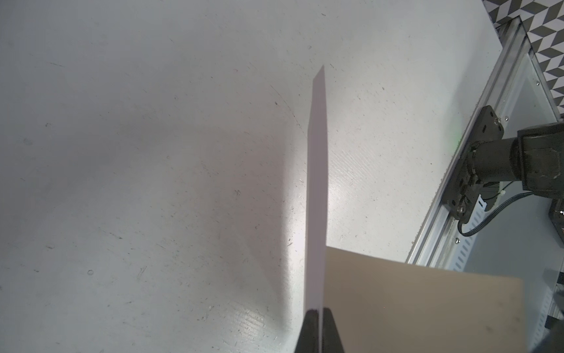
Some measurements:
the spot at pixel 506,25 farther than the spot at pixel 343,27 by (mm):
145
the spot at pixel 233,317 depth (mm):
216
the envelope located at 317,189 distance to camera (mm):
97
the spot at pixel 358,146 depth value (mm):
272
the spot at pixel 290,115 depth (from camera) (mm):
235
